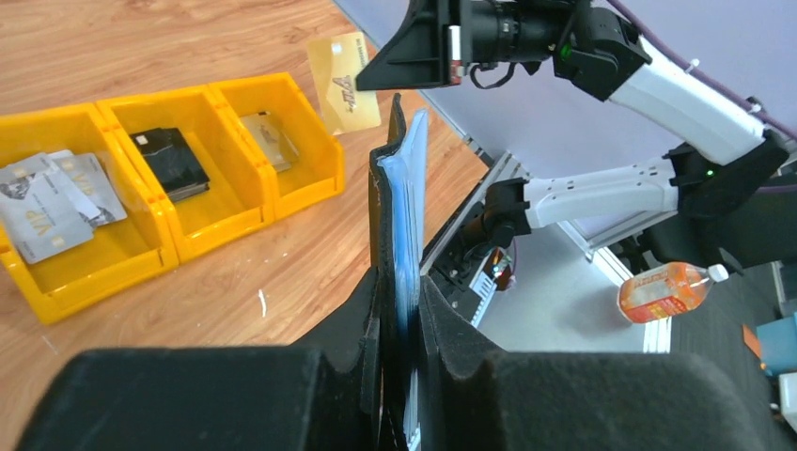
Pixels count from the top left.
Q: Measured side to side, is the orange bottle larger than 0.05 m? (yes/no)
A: Yes.
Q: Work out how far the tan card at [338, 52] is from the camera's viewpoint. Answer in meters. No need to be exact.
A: 0.36
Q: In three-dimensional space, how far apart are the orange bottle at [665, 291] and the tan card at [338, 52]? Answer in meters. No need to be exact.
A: 0.79
